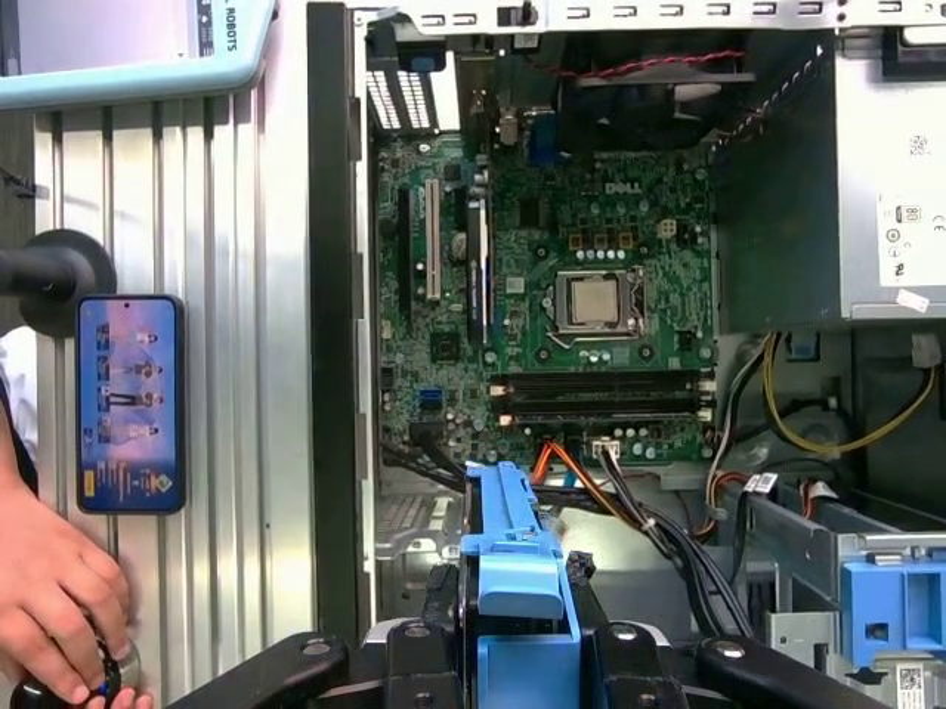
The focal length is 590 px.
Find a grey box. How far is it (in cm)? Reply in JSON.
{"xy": [887, 164], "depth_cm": 28.4}
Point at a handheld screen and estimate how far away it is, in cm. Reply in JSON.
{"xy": [130, 403], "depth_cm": 43.7}
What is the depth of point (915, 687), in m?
0.278
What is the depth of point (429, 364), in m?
0.427
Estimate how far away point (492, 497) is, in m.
0.205
